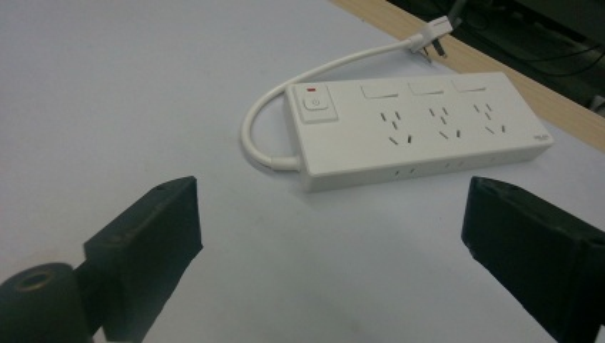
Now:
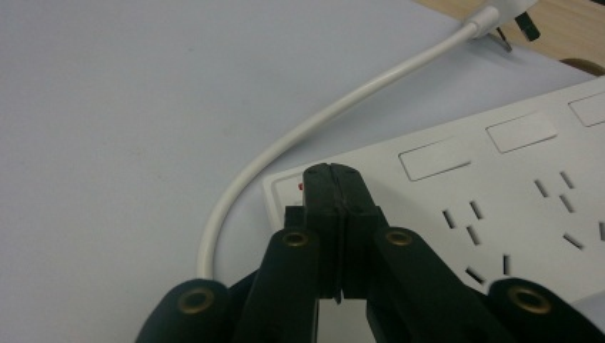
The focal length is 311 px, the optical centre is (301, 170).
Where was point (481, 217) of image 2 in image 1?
[400, 119]
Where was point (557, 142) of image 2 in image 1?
[443, 95]
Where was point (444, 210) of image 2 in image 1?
[381, 113]
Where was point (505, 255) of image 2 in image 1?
[410, 135]
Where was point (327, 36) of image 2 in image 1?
[326, 37]
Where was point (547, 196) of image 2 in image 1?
[434, 115]
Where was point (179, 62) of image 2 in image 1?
[235, 33]
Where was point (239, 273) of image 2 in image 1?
[264, 138]
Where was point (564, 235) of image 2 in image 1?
[439, 132]
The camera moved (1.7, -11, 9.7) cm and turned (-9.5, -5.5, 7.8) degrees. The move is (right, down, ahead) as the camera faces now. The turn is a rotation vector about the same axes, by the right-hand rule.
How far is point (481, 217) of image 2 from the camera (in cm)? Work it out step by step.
Same point in image 1: (400, 119)
Lens distortion: small
Without the rotation = (400, 119) rotated by (9.5, 5.5, -7.8) degrees = (427, 45)
Parallax in y = 45 - 217 = -172 px
Pixels from centre = 45 - 170 = -125 px
Depth = (focal length · move down - pixels from centre · move ahead) / parallax = (311 · (-11) - (-125) · 9.7) / (-172) = (-3421 - (-1212.5)) / (-172) = -2208.5 / (-172) = 12.8 cm
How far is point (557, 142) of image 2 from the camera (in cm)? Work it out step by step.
Same point in image 1: (443, 95)
Lens distortion: small
Without the rotation = (443, 95) rotated by (9.5, 5.5, -7.8) degrees = (475, 9)
Parallax in y = 9 - 142 = -133 px
Pixels from centre = 9 - 170 = -161 px
Depth = (focal length · move down - pixels from centre · move ahead) / parallax = (311 · (-11) - (-161) · 9.7) / (-133) = (-3421 - (-1561.7)) / (-133) = -1859.3 / (-133) = 14.0 cm
